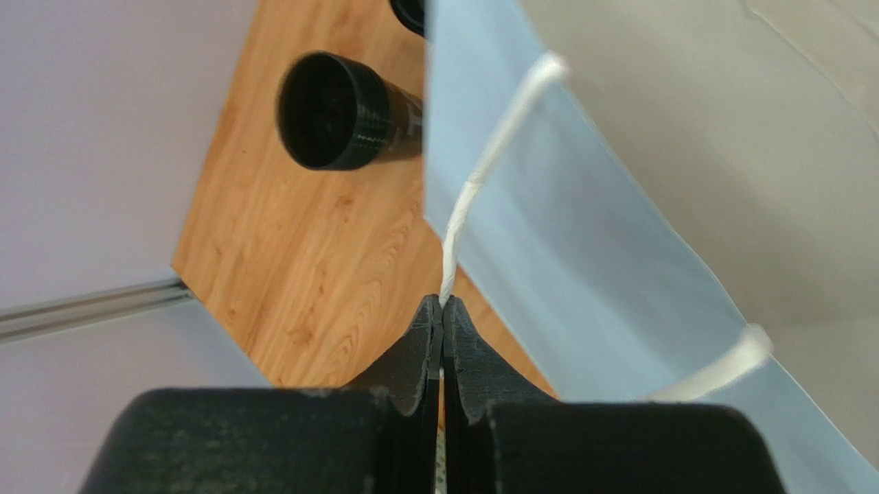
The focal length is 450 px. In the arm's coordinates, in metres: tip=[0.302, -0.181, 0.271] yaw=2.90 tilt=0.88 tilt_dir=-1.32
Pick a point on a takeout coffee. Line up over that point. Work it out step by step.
Takeout coffee: at (336, 110)
Where the gripper would land: (601, 241)
Error right in the image ≈ -0.207 m
Error up in the image ≈ 0.109 m
Image right, in the arm's axes = (cos(yaw), sin(yaw)) = (cos(2.90), sin(2.90)) = (-0.971, 0.239)
Image up, in the arm's axes = (-sin(yaw), cos(yaw)) = (-0.239, -0.971)
Move = error right × image right + error up × image up = -0.207 × (-0.971, 0.239) + 0.109 × (-0.239, -0.971) = (0.175, -0.155) m
New position = tip + move = (0.302, -0.181) + (0.175, -0.155) = (0.477, -0.336) m
Distance to move = √(0.175² + (-0.155)²) = 0.234 m
Already lined up (within 0.02 m)? 0.234 ≥ 0.02, so no
